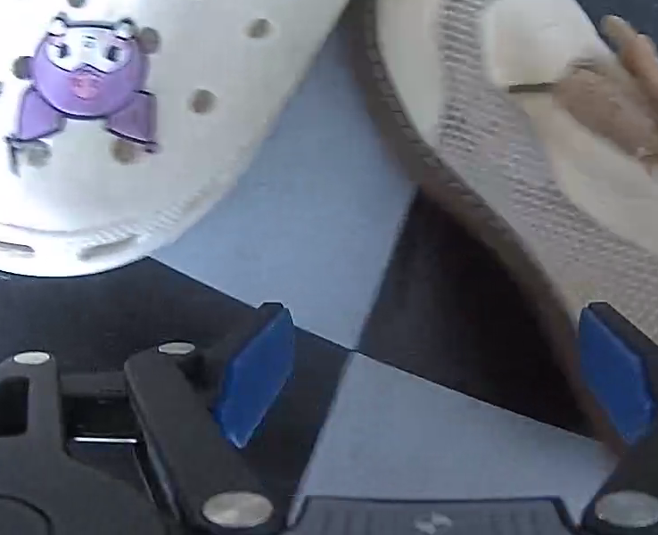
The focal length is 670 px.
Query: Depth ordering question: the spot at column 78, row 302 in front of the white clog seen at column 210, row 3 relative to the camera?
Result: no
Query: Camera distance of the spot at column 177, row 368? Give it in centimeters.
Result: 10.0 cm
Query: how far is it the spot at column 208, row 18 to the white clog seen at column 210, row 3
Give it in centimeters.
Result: 0.4 cm
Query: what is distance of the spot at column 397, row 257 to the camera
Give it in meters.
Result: 0.273 m
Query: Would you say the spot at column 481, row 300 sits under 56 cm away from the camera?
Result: yes
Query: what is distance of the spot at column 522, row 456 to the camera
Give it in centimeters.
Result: 28.9 cm
